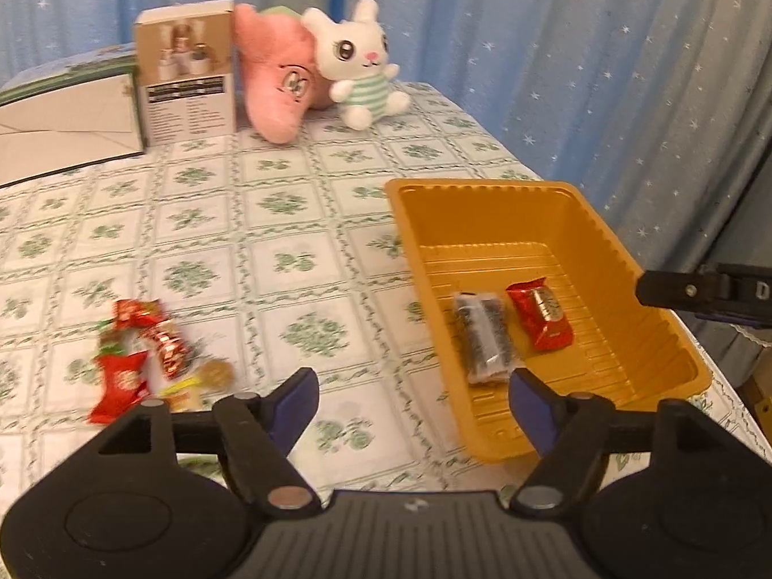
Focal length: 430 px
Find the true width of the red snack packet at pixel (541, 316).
Roughly 1.4 in.
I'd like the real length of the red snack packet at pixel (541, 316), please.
around 2.6 in
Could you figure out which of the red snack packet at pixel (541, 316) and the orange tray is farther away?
The more distant is the orange tray.
